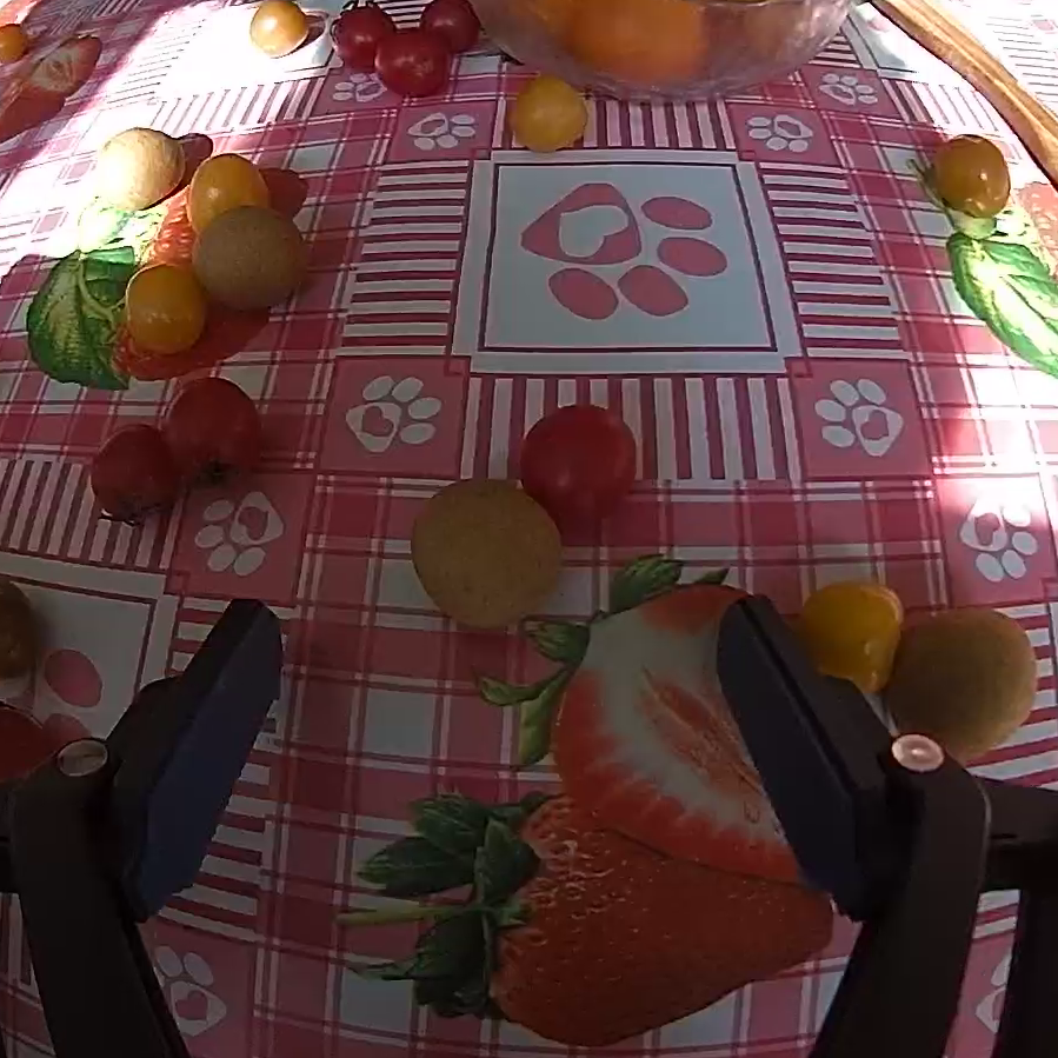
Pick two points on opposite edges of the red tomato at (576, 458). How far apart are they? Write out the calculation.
True span ≈ 2.0 cm
Edges: (542, 419), (618, 506)
Apparent span = √((618 - 542)² + (506 - 419)²) = 116 px
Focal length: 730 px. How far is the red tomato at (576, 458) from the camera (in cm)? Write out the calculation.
Distance = focal length · true span / apparent span = 730 · 2.0 / 116 = 12.6 cm
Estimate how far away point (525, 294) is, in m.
0.161
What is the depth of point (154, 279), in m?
0.151
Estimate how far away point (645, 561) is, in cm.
12.8
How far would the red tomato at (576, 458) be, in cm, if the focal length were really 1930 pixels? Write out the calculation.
Distance = focal length · true span / apparent span = 1930 · 2.0 / 116 = 33.3 cm
